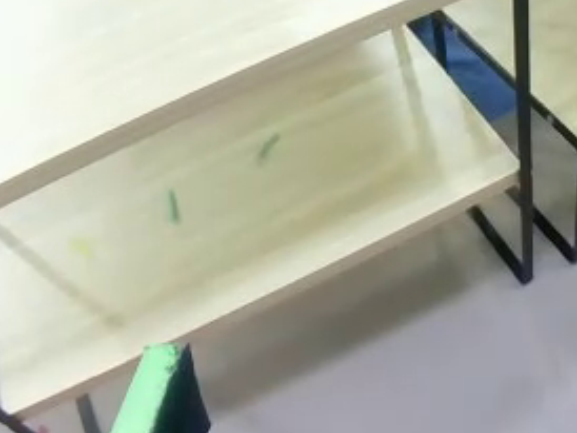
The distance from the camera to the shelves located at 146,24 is 407 millimetres.
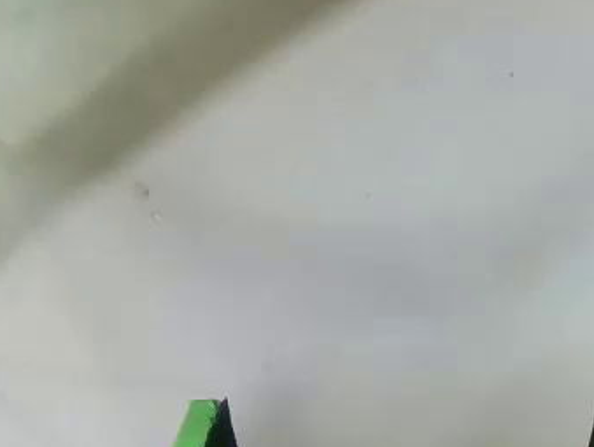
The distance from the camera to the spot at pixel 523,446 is 216 millimetres.
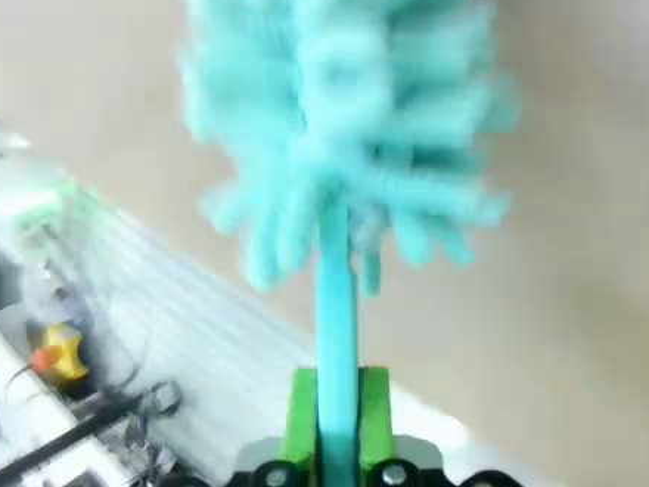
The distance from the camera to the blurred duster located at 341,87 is 104 millimetres.
